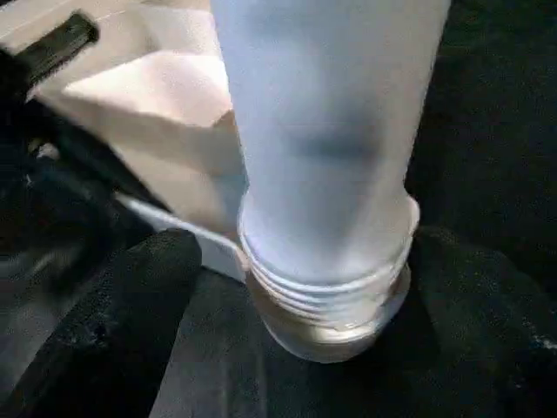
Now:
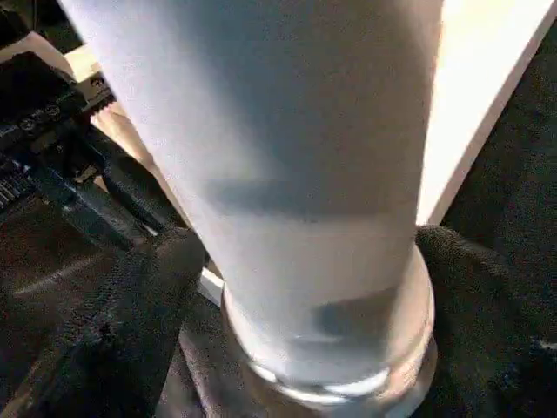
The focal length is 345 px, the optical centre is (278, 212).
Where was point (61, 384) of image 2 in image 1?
on the gripper
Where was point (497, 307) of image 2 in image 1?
on the gripper
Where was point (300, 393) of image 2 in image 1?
moved
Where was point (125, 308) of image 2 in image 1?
on the gripper
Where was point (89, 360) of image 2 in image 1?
on the gripper
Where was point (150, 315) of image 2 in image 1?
on the gripper
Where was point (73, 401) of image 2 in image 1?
on the gripper
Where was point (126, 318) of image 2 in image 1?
on the gripper
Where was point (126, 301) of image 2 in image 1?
on the gripper
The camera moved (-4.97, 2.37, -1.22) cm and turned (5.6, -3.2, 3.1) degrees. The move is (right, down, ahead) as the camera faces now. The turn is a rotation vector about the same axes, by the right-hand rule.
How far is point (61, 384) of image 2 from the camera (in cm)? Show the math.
In image 1: it moves with the camera, so can't triangulate
Depth ≈ 5.5 cm
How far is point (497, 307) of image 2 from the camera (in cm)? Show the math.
In image 1: it moves with the camera, so can't triangulate
Depth ≈ 6.5 cm
